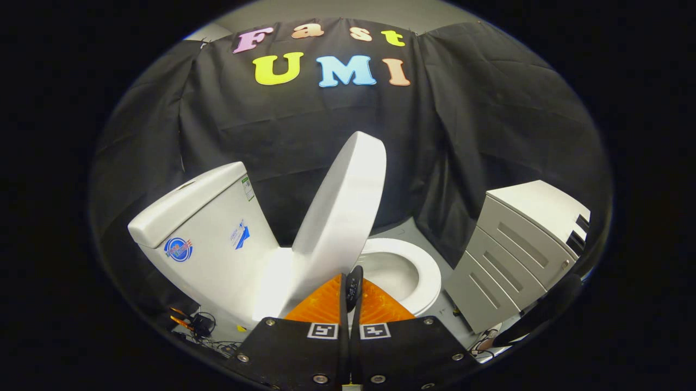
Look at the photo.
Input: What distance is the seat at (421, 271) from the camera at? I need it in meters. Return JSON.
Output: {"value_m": 0.372}
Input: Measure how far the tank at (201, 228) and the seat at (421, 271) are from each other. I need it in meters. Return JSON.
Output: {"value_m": 0.451}
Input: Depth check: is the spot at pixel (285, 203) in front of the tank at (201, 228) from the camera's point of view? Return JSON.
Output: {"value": false}
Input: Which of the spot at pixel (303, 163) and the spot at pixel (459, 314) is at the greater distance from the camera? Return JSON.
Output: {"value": "spot at pixel (303, 163)"}
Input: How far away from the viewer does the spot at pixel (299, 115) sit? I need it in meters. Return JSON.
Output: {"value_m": 0.843}
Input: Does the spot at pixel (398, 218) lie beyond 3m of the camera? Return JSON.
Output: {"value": false}
